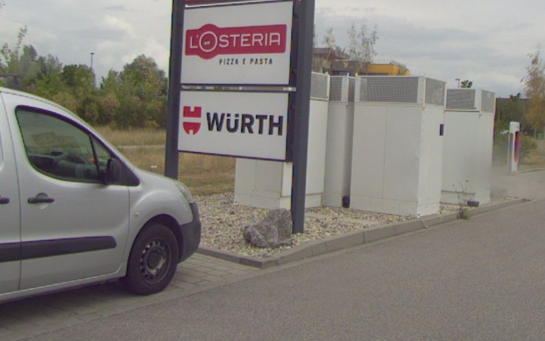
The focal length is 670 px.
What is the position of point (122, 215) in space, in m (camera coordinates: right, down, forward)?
(-1.28, 0.37, 5.73)

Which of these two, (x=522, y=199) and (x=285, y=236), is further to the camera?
(x=522, y=199)

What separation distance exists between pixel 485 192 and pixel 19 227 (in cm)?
1200

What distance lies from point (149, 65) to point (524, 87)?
37.2 m

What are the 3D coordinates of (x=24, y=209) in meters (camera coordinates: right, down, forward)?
(-1.81, 0.27, 4.89)

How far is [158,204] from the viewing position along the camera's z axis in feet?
19.9

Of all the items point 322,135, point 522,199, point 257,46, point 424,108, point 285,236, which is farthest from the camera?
point 522,199

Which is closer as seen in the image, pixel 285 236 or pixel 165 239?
pixel 165 239

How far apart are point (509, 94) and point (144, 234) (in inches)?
3114

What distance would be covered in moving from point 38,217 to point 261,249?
10.4 feet

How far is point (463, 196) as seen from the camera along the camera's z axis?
42.1ft

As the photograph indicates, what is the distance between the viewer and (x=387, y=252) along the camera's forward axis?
800 centimetres

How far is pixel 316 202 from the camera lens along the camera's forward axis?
11.2 m

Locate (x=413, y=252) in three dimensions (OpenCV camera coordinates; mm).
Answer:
(1680, 930, 8077)

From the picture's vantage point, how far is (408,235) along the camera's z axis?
9.37 m

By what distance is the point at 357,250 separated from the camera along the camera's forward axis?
318 inches

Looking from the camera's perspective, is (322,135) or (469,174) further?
(469,174)

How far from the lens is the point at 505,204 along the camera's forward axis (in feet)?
44.8

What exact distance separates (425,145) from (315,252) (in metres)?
4.26

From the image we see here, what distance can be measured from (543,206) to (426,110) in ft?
12.4

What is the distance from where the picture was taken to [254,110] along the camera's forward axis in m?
9.12

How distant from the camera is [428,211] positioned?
1127 cm

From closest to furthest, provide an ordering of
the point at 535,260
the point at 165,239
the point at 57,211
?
the point at 57,211, the point at 165,239, the point at 535,260
